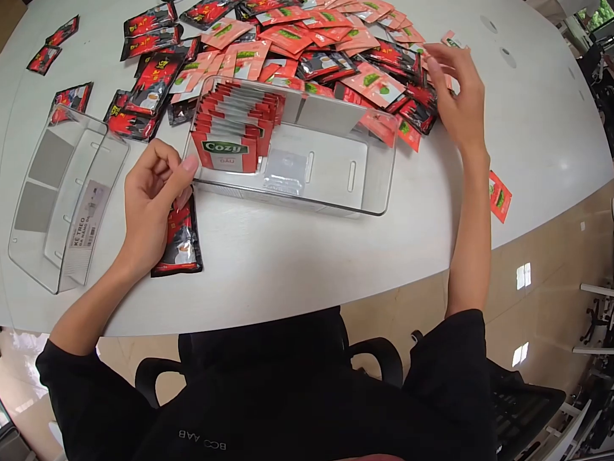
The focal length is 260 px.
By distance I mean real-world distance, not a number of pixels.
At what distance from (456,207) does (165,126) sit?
430 mm

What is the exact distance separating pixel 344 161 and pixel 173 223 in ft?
0.733

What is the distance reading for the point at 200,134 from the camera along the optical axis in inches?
8.87

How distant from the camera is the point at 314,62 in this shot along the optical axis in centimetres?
29.7

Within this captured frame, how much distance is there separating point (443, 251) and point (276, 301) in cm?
24.9

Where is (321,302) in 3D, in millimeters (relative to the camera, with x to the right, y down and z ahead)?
(17, 88, 312)

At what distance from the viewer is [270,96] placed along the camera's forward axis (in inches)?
9.16

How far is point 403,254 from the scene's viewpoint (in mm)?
333

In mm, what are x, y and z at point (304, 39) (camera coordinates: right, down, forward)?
(-4, -263, 292)

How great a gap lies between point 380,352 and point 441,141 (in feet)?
1.581

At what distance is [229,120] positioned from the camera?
0.743 ft

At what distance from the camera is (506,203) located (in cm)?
37.0

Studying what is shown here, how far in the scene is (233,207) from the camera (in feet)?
0.961

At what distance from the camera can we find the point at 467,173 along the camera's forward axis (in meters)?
0.287

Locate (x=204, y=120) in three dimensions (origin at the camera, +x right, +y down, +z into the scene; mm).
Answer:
(-99, -104, 221)

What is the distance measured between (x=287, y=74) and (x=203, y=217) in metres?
0.205

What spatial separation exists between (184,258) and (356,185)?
0.745ft

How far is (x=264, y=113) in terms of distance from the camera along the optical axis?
23.6 cm
